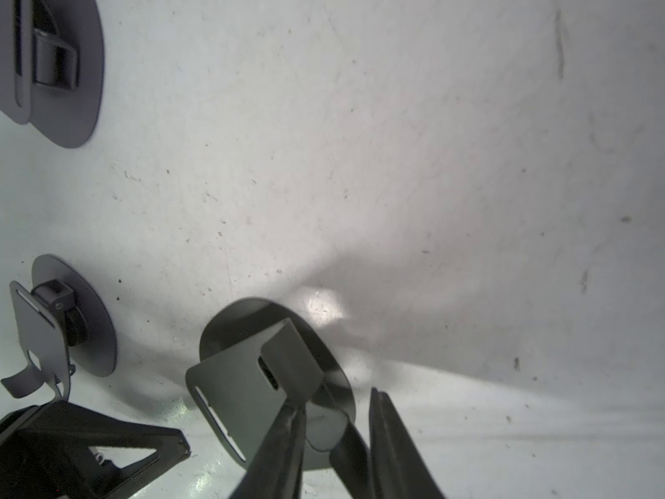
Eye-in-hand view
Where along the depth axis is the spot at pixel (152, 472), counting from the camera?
15.3 centimetres
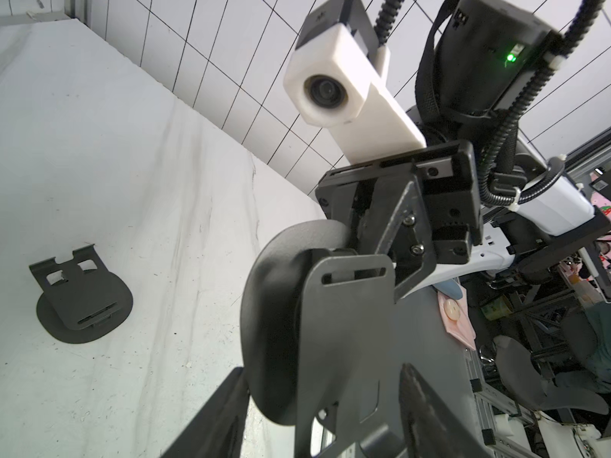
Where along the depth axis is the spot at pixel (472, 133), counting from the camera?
18.7 centimetres
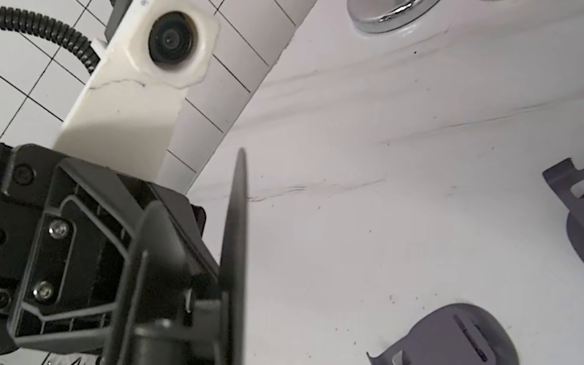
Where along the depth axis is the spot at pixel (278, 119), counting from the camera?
70.9 centimetres
